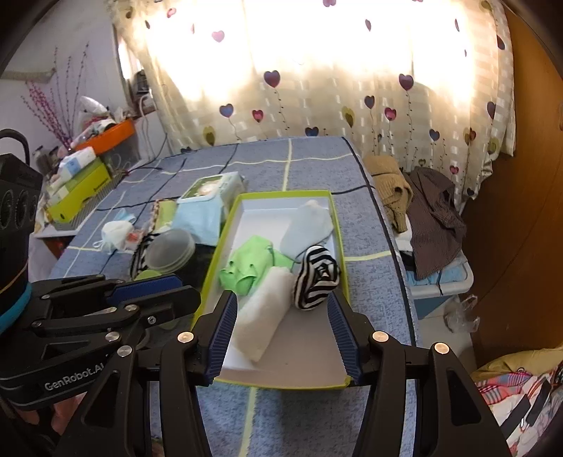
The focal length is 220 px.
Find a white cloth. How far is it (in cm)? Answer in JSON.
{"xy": [259, 319], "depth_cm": 20.4}
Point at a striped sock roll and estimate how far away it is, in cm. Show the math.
Pixel: (319, 273)
Edge pixels: (298, 273), (336, 285)
Size in the image = √((336 − 298)² + (285 − 273)²) = 40 px
Real size ≈ 4.2 cm
Depth = focal length × real size ÷ size in the image = 220 × 4.2 ÷ 40 = 23.1 cm
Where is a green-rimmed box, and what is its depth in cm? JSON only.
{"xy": [302, 356], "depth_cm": 19.2}
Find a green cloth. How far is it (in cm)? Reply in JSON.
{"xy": [241, 265], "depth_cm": 27.1}
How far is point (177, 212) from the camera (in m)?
0.290
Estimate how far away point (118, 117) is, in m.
0.606
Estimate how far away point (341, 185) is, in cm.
39.7
